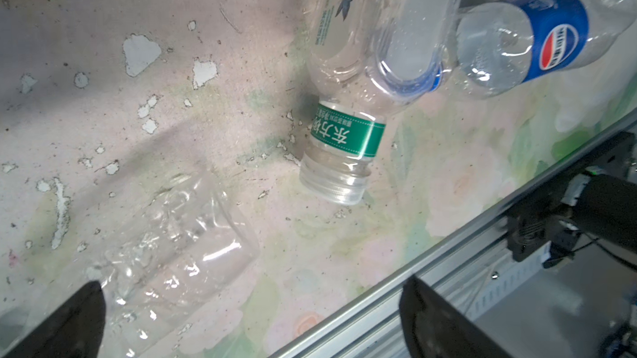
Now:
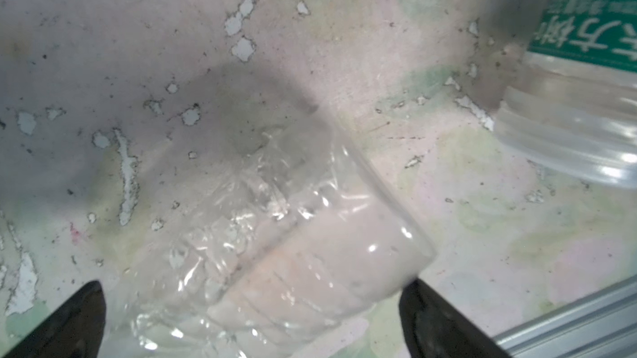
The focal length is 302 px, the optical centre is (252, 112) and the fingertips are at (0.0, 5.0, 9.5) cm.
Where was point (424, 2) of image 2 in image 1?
[260, 101]
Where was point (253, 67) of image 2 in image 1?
[156, 136]
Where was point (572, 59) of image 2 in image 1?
[320, 140]
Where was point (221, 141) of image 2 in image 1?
[133, 185]
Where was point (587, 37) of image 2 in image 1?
[324, 130]
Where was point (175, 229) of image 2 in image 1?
[95, 249]
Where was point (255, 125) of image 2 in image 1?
[157, 173]
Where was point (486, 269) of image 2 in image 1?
[318, 265]
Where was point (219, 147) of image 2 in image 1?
[131, 188]
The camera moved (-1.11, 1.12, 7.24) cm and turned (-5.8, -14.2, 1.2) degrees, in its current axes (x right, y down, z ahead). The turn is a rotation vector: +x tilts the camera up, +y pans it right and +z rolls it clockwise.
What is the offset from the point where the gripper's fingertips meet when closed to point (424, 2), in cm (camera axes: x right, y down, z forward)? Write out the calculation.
Match in image 1: (260, 101)
Lens distortion: small
With the camera's turn undone = (260, 101) rotated by (5.8, 14.2, -1.2) degrees = (337, 68)
Shift in x = 337 − 424 = -87 px
Pixels from centre = 337 − 252 = 85 px
Depth = (focal length × move right − pixels from centre × move ahead) / shift = (302 × (-1.11) − 85 × 7.24) / (-87) = (-335.22 − 615.4) / (-87) = -950.62 / (-87) = 10.9 cm
Right of the camera ≈ 6.2 cm
Down from the camera ≈ -3.7 cm
Offset = (right, down, depth) − fingertips = (6.2, -3.7, 10.9) − (0.0, 5.0, 9.5) = (6.2, -8.7, 1.4) cm
Would closing now pinch that exact spot? no
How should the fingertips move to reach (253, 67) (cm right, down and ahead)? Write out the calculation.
Match in image 1: (156, 136)
Lens distortion: small, but non-square pixels can throw off triangulation
Estimated depth ≈ 11.0 cm
Right of the camera = (x − centre x) × depth / focal length = (253 − 252) × 11.0 / 302 = 0.0 cm
Down from the camera = (y − centre y) × depth / focal length = (67 − 112) × 11.0 / 302 = -1.6 cm
Offset = (right, down, depth) − fingertips = (0.0, -1.6, 11.0) − (0.0, 5.0, 9.5) = (0.0, -6.6, 1.5) cm
Would closing now pinch that exact spot? no
